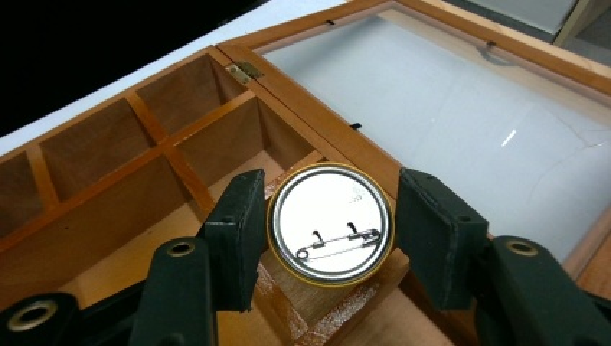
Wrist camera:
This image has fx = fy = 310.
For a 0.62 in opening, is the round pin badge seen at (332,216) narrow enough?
no
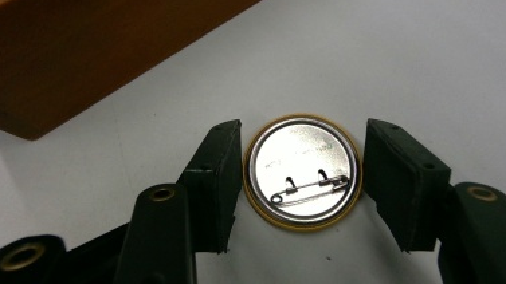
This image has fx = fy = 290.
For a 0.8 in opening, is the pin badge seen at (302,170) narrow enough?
no
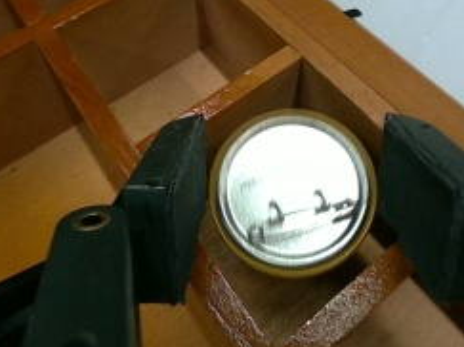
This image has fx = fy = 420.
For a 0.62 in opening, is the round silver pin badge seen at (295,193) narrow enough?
no
